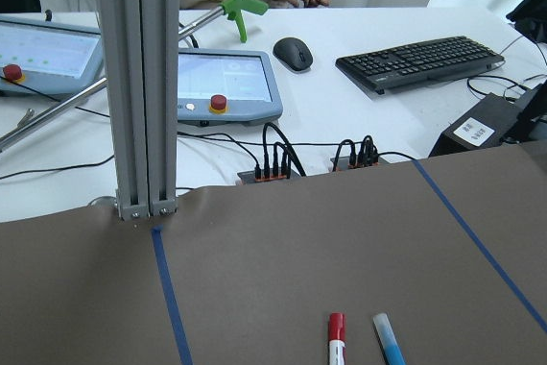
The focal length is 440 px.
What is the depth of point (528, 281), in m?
0.545
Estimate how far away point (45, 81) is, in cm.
79.6
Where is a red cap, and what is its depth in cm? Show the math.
Position in the image: (337, 318)
Opposite edges: (336, 313), (336, 339)
Size in pixels = 339 - 313 = 26 px
Real size ~ 2.7 cm
Distance = focal length * real size / size in pixels = 440 * 2.7 / 26 = 45.7 cm
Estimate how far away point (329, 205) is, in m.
0.585
